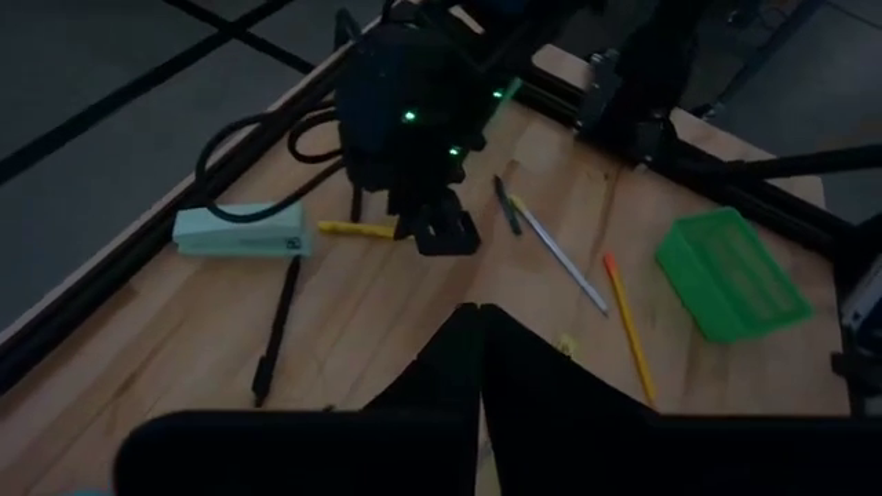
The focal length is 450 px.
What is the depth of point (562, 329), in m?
0.471
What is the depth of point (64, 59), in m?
1.567
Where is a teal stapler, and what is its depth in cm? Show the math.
Pixel: (207, 236)
Endpoints: (172, 236), (307, 229)
Span in the image = sqrt((307 - 172)**2 + (236 - 229)**2) = 135 px
Physical span ~ 11.7 cm
Distance = focal length * physical span / span in the image = 450 * 11.7 / 135 = 39.0 cm
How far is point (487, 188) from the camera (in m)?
0.552
